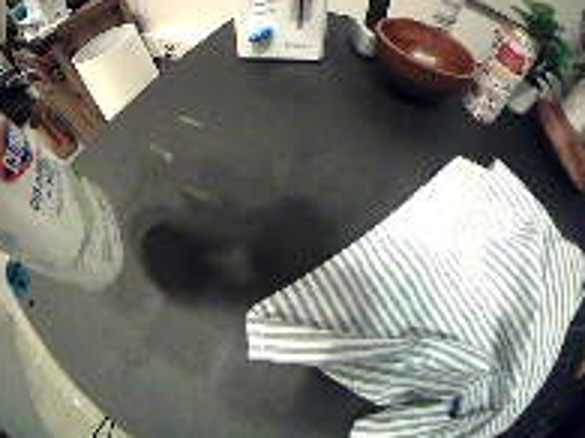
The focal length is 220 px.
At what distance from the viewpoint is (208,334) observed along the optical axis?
0.691 ft

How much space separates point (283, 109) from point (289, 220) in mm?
168

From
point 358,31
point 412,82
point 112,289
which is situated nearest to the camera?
point 112,289

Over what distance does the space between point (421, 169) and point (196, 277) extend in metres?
0.304

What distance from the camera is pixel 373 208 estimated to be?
265mm

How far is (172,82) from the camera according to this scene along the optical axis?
1.027 feet

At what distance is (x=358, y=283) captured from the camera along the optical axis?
23.2 cm

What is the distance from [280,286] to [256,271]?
0.028 metres

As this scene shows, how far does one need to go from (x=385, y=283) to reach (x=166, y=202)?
25.8 centimetres

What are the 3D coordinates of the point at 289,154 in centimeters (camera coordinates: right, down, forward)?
(-0.3, -8.1, 28.1)

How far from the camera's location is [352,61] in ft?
1.170

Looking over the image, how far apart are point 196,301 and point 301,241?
124 mm

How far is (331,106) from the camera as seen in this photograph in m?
0.313

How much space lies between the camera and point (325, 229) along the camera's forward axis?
0.833ft

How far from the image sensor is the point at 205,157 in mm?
271

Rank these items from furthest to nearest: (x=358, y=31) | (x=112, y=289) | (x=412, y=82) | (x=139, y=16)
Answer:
(x=139, y=16)
(x=358, y=31)
(x=412, y=82)
(x=112, y=289)

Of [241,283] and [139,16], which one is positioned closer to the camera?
[241,283]

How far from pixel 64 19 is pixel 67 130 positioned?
0.903 m

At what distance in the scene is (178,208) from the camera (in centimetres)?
24.7

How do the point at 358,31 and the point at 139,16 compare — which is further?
the point at 139,16

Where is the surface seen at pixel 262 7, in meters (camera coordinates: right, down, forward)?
(-0.035, -0.317, 0.243)

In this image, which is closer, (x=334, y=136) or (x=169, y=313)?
(x=169, y=313)

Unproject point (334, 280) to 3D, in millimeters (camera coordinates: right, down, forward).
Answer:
(42, 62, 232)
